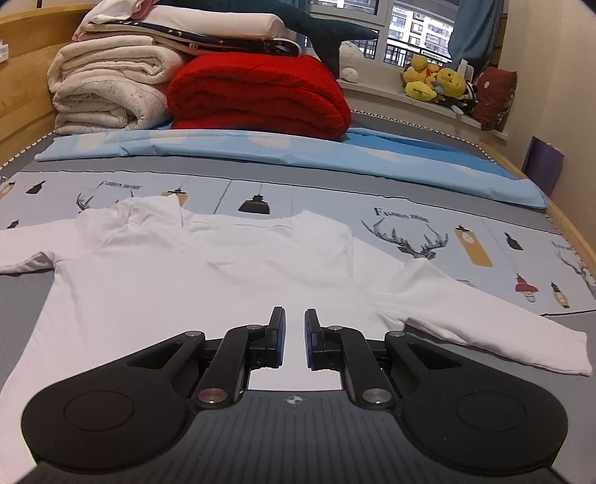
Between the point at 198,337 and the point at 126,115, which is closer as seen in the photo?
the point at 198,337

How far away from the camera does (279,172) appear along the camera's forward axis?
0.62 metres

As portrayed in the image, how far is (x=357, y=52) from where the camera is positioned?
3.587 ft

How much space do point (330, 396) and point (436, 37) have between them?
2.40 m

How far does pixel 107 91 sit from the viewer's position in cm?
65.1

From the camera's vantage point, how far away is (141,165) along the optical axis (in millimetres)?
598

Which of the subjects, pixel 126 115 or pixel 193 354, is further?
pixel 126 115

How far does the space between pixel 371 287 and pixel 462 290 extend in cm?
16.8

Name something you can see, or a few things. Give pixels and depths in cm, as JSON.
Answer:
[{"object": "red blanket", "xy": [260, 93], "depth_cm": 70.4}, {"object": "blue sheet", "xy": [298, 153], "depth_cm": 68.1}, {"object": "small white long-sleeved shirt", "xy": [193, 268], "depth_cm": 36.8}]

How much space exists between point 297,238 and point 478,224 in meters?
0.46

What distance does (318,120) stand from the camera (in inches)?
30.22

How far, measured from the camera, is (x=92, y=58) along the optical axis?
24.16 inches

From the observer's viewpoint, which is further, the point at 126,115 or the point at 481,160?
the point at 481,160

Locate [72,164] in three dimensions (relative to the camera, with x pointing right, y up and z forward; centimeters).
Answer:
(-65.2, 24.8, 59.0)

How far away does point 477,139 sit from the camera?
46.36 inches

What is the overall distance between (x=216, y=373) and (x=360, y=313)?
30.2cm

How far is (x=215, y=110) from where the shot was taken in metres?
0.75

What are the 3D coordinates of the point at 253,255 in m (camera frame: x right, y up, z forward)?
(-0.062, -0.009, 0.405)
